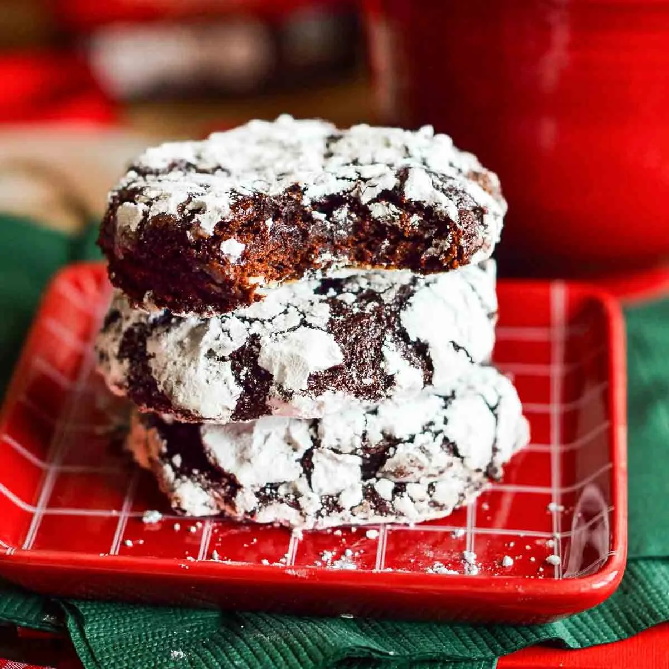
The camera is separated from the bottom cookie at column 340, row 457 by 0.264 metres.
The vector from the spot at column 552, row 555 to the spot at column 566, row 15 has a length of 0.108 metres.
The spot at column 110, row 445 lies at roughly 0.292 metres from the camera.
